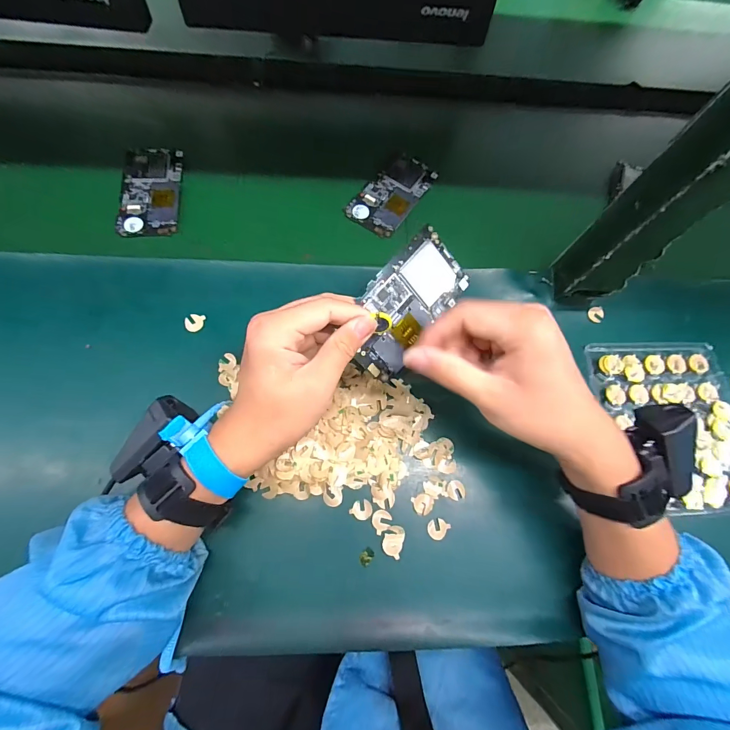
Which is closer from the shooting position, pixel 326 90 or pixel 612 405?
pixel 612 405

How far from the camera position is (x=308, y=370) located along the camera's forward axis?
25.3 centimetres

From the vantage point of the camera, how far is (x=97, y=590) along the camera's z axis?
0.22m

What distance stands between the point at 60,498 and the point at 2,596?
0.330 ft

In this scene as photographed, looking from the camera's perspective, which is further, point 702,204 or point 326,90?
point 326,90

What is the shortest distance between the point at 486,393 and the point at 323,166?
2.068ft

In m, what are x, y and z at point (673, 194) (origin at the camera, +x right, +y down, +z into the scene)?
(0.219, -0.121, 0.260)

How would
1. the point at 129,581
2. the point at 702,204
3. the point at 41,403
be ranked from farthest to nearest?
the point at 41,403, the point at 702,204, the point at 129,581

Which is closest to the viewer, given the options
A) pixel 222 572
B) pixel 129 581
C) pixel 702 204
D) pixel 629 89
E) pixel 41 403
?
pixel 129 581

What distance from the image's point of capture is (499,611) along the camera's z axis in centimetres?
31.2

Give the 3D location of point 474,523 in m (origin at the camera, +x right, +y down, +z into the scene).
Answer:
(0.101, 0.146, 0.336)

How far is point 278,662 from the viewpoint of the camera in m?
0.41

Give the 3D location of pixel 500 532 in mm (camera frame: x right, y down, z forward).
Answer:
(125, 155, 338)

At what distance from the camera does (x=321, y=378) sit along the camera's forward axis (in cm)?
25.4

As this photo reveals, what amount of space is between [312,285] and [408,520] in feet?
0.84

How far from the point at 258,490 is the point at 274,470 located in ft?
0.07

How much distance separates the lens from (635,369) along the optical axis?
0.38m

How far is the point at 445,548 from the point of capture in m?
0.33

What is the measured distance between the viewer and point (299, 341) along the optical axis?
10.07 inches

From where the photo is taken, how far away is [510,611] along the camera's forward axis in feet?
1.03

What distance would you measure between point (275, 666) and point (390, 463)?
283 millimetres

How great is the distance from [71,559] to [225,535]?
0.11 meters

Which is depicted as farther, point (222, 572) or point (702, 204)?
point (222, 572)
